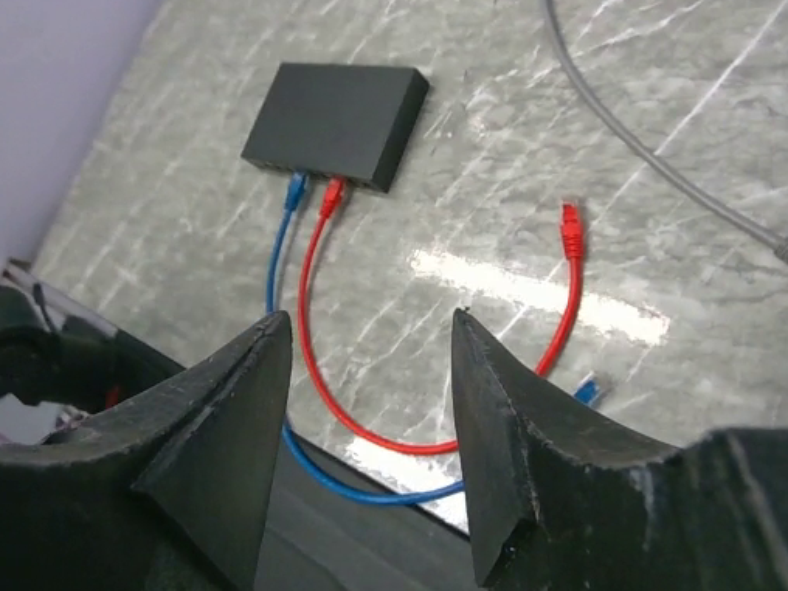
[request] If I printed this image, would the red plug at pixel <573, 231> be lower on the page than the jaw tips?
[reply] No
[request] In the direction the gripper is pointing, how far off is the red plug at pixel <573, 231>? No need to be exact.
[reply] Approx. 7 inches
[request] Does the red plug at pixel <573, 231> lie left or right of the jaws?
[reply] Right
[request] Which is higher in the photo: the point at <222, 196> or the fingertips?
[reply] The point at <222, 196>
